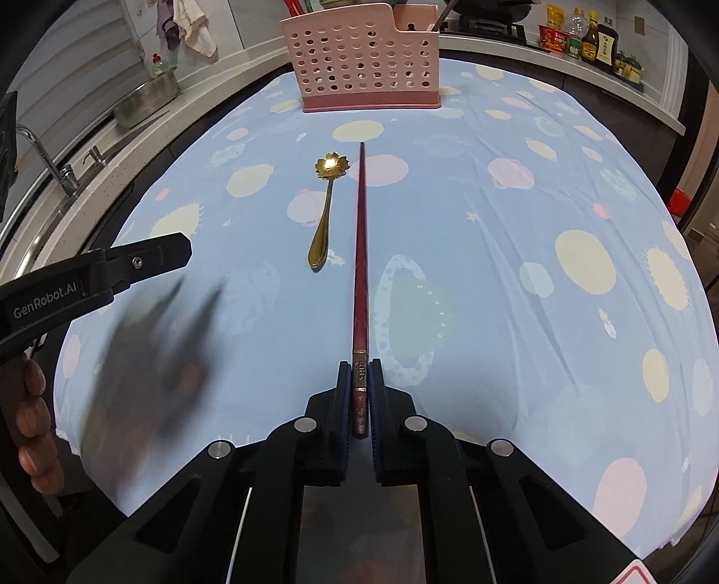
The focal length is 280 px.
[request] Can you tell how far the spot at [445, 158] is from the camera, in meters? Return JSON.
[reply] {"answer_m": 0.206}
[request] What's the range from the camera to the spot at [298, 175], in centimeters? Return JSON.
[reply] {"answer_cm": 21.9}
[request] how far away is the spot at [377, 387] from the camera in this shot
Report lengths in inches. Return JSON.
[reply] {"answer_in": 3.9}
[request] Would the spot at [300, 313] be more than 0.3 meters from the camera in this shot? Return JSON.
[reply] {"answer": false}
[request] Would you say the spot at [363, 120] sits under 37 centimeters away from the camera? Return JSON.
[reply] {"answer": true}
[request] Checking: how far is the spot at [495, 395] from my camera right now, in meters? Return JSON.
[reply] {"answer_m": 0.112}
